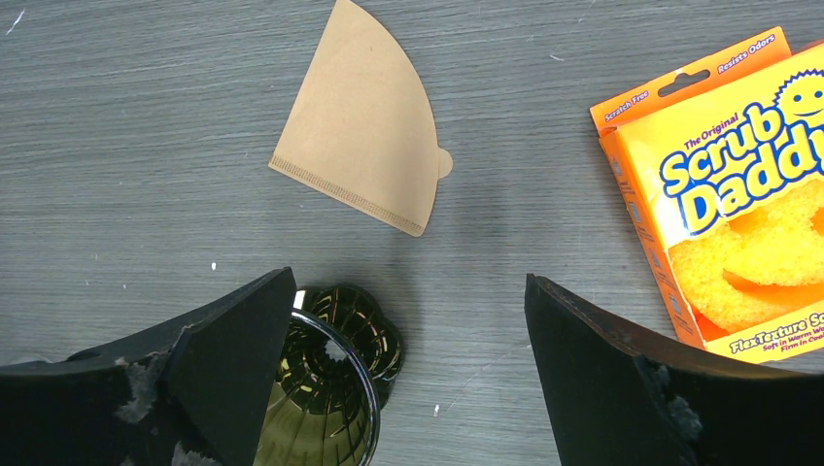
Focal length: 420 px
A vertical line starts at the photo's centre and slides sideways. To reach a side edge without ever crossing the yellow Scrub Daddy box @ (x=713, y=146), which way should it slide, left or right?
Left.
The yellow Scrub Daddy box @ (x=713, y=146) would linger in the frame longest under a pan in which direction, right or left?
Right.
